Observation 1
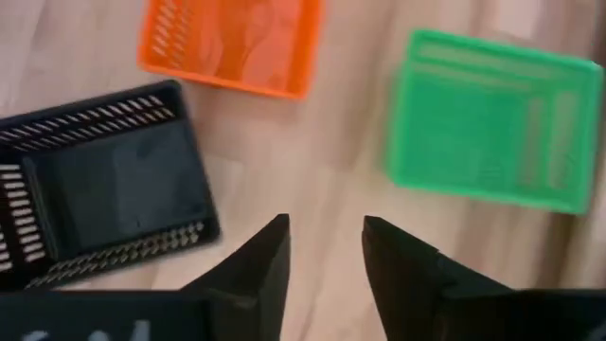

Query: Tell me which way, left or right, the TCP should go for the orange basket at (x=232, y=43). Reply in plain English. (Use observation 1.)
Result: I'd say left.
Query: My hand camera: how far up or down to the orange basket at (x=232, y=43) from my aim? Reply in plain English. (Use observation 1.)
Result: It's 2.6in up.
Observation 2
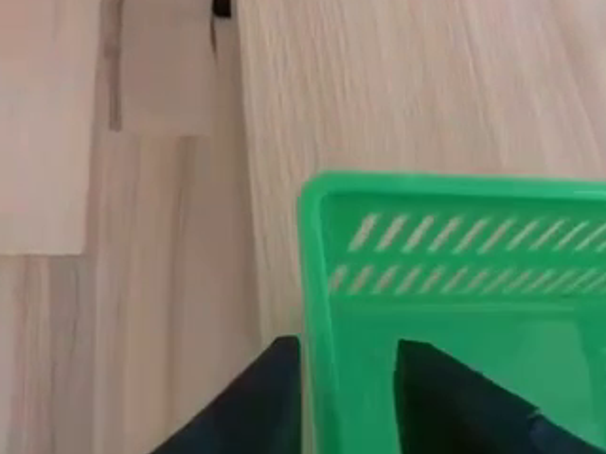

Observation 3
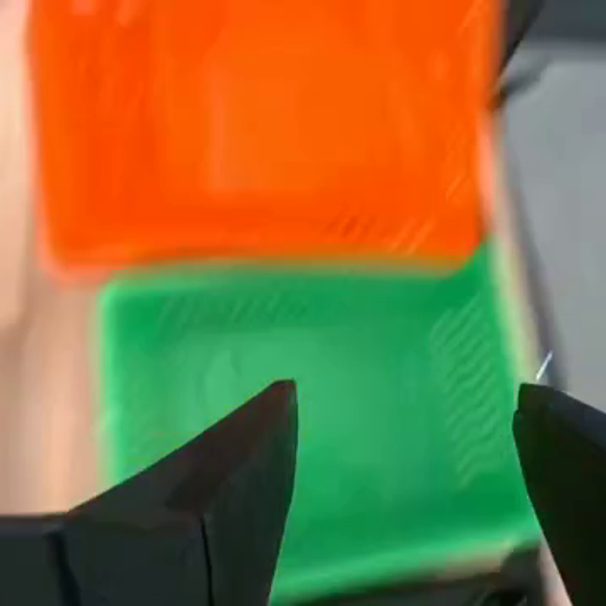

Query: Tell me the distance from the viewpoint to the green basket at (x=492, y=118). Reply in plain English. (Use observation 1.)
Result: About 11.1in.
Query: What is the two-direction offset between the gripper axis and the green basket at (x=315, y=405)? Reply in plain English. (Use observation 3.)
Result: Move 1.3in left and 3.2in down.
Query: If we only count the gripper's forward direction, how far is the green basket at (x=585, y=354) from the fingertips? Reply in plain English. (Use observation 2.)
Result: About 3.1in, forward only.
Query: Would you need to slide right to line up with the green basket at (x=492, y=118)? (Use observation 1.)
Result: yes
